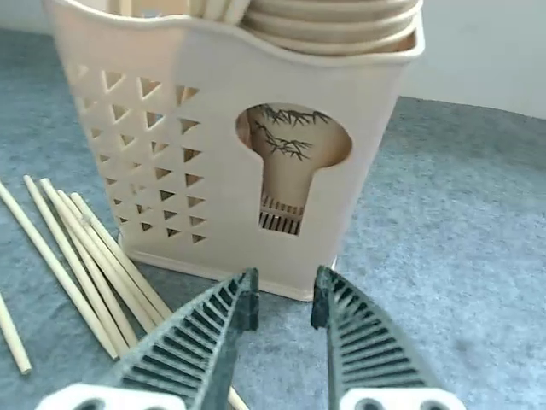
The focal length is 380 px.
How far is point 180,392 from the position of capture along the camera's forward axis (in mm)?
79

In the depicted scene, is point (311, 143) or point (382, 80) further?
point (311, 143)

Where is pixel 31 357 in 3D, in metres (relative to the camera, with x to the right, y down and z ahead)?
(-0.131, 0.079, 0.200)

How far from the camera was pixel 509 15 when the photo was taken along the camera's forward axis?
374 millimetres

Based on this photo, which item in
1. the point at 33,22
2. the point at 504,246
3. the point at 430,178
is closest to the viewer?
the point at 504,246

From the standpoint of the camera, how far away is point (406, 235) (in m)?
0.289

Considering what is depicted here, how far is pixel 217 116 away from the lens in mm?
161

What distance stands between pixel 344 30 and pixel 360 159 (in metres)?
0.054

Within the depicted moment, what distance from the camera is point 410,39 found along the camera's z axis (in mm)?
137

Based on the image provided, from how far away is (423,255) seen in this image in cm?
27.6

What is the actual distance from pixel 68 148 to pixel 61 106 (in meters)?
0.068

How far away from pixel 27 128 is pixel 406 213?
32.7 cm

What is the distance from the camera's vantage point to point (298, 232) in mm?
203

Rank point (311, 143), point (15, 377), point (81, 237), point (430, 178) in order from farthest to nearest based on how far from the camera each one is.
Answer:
1. point (430, 178)
2. point (81, 237)
3. point (15, 377)
4. point (311, 143)

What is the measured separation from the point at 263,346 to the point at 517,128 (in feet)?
1.209

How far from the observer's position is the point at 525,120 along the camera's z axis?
0.430 meters

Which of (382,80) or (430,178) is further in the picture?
(430,178)

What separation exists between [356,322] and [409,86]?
0.395 metres

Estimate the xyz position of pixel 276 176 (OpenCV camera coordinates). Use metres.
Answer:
(-0.003, -0.014, 0.184)

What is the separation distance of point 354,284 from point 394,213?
7.9 centimetres

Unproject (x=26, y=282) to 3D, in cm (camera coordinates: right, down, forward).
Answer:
(-15.3, 4.6, 23.0)

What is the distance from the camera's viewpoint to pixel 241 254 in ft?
0.742

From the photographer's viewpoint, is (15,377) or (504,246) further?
(504,246)
